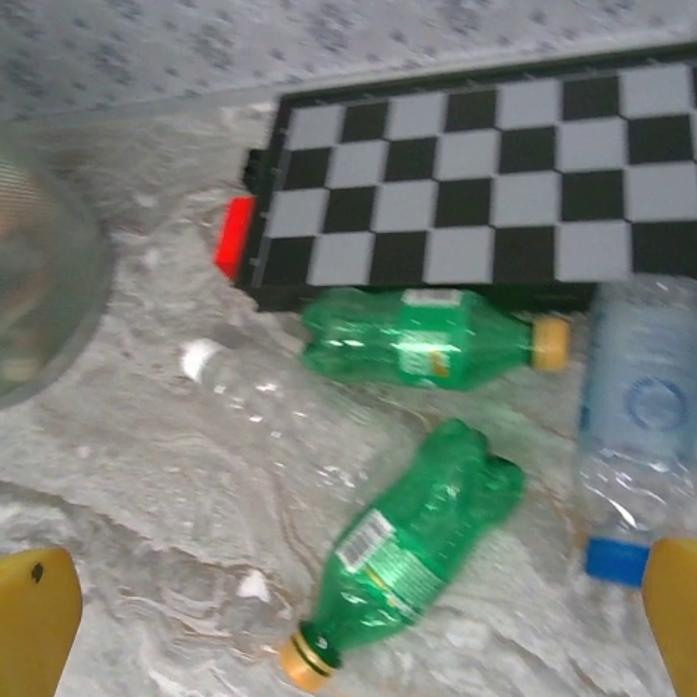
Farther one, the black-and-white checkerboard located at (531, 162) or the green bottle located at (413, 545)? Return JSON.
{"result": "black-and-white checkerboard"}

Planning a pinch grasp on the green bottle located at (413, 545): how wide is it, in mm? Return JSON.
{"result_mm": 56}

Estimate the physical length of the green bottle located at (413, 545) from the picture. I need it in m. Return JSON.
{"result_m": 0.158}

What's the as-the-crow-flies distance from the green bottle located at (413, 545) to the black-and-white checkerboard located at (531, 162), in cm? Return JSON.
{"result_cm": 25.3}

